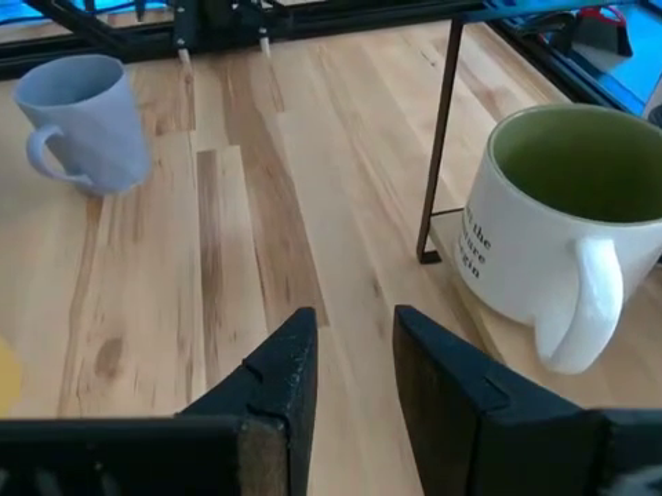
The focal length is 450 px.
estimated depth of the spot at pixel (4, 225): 38.4 cm
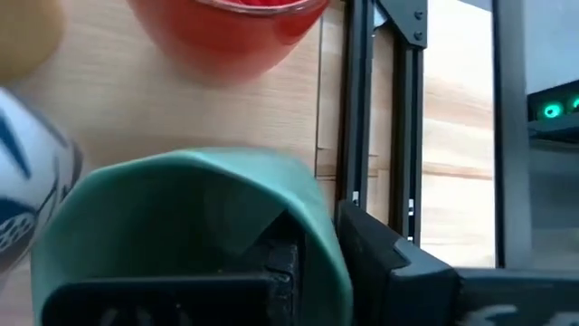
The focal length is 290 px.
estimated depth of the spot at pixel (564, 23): 171.6 cm
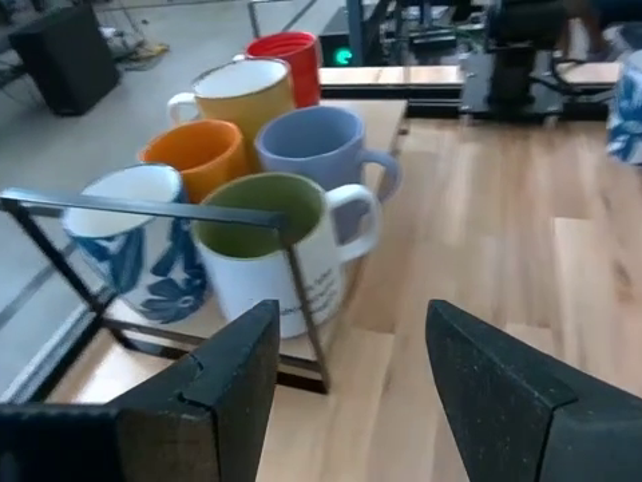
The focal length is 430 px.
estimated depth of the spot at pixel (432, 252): 43.1 cm
